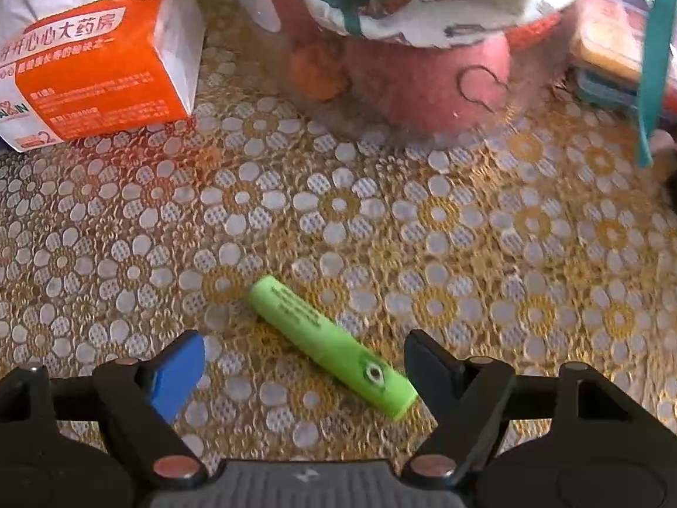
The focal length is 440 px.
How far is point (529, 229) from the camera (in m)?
0.196
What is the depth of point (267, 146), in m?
0.231
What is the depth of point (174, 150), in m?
0.238
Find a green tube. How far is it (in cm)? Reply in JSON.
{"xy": [327, 343], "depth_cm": 17.0}
